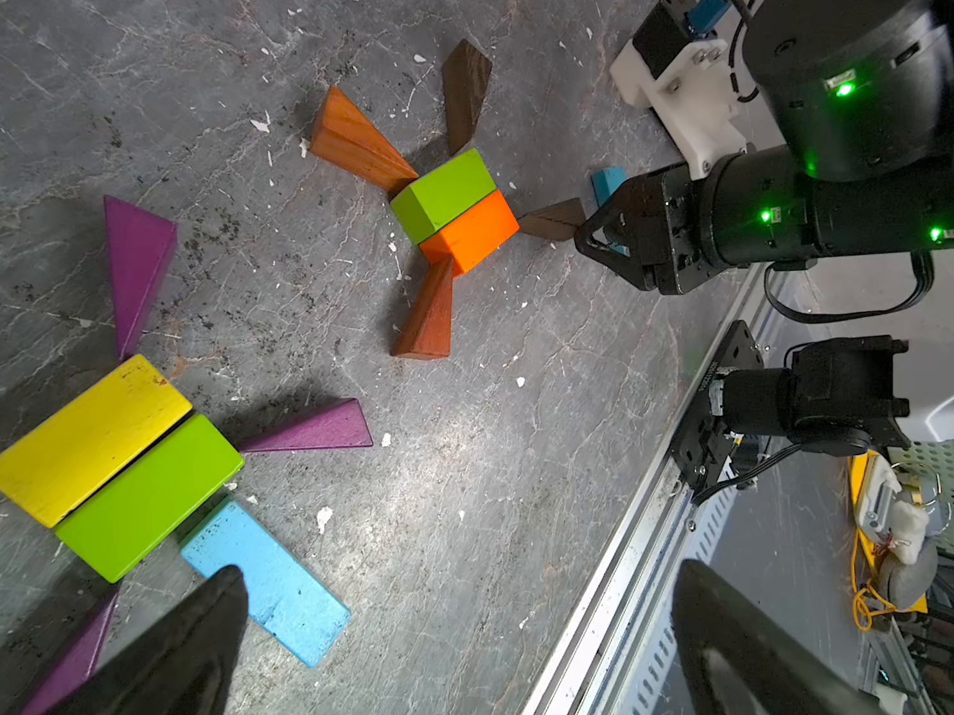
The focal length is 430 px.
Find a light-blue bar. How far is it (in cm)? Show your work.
Pixel: (273, 588)
Opposite edges: (201, 521), (330, 646)
Apparent span = √((330 − 201)² + (646 − 521)²) = 180 px
Physical span ≈ 8.7 cm
Distance = focal length × physical span / apparent span = 430 × 8.7 / 180 = 20.8 cm
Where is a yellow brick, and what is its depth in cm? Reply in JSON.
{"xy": [85, 439], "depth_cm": 16.2}
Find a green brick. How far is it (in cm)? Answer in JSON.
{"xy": [147, 499], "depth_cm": 17.1}
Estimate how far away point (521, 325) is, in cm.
32.4
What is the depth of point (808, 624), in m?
0.525
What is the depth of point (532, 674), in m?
0.299
